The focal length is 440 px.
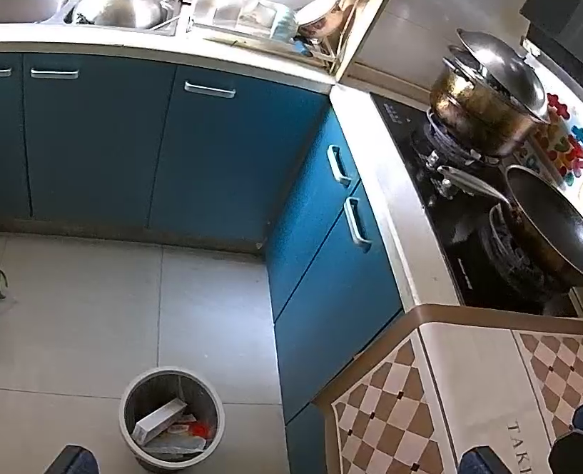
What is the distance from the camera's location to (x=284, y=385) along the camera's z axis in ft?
3.907

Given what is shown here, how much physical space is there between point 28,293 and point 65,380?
1.175ft

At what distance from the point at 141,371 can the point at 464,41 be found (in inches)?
50.90

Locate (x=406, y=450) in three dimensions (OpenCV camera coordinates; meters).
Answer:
(0.186, 0.326, 0.593)

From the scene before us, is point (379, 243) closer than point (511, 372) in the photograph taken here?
No

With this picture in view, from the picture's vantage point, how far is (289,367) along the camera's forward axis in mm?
1187

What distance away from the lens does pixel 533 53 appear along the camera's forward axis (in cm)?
106.6

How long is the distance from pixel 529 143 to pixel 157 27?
1.144 m

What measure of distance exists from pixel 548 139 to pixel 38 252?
1.726 meters

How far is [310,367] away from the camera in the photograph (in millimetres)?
1047

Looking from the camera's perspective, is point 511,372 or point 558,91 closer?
point 511,372

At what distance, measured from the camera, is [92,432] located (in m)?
1.020

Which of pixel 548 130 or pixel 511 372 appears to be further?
pixel 548 130

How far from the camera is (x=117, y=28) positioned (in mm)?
1021

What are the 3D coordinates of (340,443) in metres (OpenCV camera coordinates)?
(0.098, 0.397, 0.756)

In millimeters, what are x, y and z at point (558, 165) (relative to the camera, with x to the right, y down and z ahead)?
(763, -240, 1056)

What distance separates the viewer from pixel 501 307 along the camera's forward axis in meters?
0.751

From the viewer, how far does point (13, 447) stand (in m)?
0.896

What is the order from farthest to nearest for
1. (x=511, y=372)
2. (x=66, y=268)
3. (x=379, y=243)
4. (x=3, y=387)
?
(x=66, y=268)
(x=3, y=387)
(x=379, y=243)
(x=511, y=372)

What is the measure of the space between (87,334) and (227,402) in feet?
1.646

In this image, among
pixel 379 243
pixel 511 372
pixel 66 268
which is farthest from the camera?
pixel 66 268

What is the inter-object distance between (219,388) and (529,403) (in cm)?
92.2

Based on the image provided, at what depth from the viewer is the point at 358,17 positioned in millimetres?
1076
